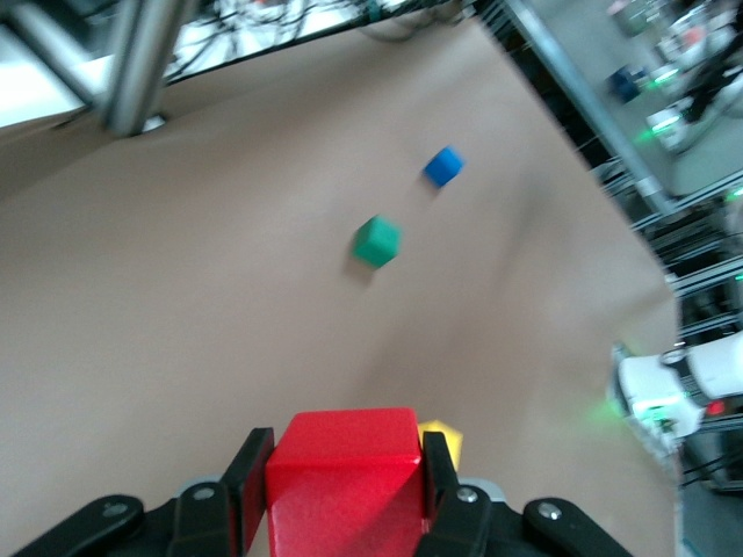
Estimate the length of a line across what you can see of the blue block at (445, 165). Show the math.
True span ≈ 6.7 cm
Opposite edges: (431, 180), (456, 155)
Span in the image = √((456 − 431)² + (180 − 155)²) = 35 px
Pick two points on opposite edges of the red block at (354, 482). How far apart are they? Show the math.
True span ≈ 4.7 cm
Opposite edges: (266, 482), (423, 482)
Span in the image = 423 − 266 = 157 px
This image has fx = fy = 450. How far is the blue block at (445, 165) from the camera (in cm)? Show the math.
Depth = focal length × true span ÷ span in the image = 450 × 6.7 ÷ 35 = 86.1 cm
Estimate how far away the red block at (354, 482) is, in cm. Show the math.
Depth = focal length × true span ÷ span in the image = 450 × 4.7 ÷ 157 = 13.5 cm
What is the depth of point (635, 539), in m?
0.82
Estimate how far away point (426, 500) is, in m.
0.14
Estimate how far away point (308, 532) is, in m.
0.13
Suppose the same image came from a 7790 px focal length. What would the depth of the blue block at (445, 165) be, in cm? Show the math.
Depth = focal length × true span ÷ span in the image = 7790 × 6.7 ÷ 35 = 1491.2 cm
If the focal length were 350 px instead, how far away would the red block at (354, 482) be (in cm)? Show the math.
Depth = focal length × true span ÷ span in the image = 350 × 4.7 ÷ 157 = 10.5 cm
